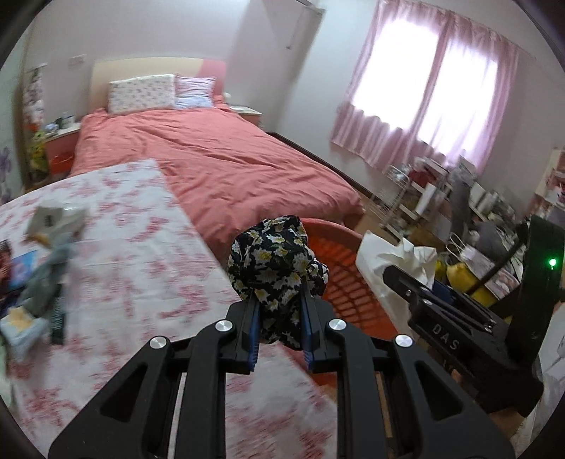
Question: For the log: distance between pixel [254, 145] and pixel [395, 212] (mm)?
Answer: 1465

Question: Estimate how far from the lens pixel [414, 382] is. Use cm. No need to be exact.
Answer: 4

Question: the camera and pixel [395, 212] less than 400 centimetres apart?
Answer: yep

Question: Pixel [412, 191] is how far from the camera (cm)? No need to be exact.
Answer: 176

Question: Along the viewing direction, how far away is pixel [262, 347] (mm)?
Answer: 190

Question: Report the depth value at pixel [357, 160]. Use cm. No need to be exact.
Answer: 240

